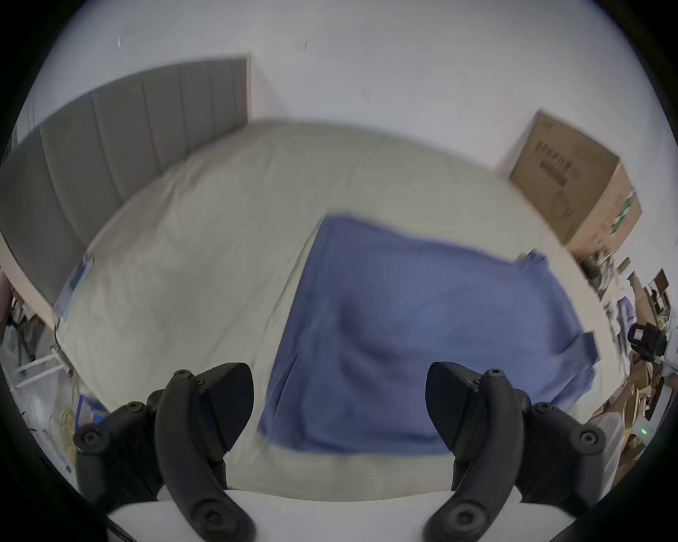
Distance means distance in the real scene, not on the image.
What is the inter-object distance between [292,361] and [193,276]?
0.621 ft

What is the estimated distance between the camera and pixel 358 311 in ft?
0.838

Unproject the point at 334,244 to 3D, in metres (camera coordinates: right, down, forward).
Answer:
(-0.007, -0.042, 0.322)

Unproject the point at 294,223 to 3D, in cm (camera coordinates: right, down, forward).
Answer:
(-7.6, -8.0, 34.3)

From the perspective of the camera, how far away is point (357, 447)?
15.4 cm

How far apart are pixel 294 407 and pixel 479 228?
1.751 ft

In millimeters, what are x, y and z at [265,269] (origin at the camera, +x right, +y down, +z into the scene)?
(-103, -2, 278)

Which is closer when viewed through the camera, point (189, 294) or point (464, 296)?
point (189, 294)

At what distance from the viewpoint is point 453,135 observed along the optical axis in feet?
2.615

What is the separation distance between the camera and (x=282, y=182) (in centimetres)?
42.8

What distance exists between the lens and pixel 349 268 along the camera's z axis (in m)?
0.296

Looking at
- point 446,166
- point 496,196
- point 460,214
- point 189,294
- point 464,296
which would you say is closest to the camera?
point 189,294

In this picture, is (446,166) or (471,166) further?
(471,166)

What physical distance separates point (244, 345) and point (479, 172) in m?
1.140

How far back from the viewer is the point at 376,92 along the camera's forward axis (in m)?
0.721

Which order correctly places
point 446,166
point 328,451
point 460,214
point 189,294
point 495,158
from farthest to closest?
point 495,158 > point 446,166 > point 460,214 > point 189,294 > point 328,451

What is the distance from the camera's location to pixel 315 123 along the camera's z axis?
0.867 metres

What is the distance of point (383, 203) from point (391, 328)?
0.925 ft

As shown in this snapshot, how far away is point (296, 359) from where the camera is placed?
0.684 ft

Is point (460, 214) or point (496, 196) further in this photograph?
point (496, 196)

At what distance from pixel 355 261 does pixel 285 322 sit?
0.442ft

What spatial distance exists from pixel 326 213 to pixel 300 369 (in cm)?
27.0

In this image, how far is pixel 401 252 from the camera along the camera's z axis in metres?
0.330
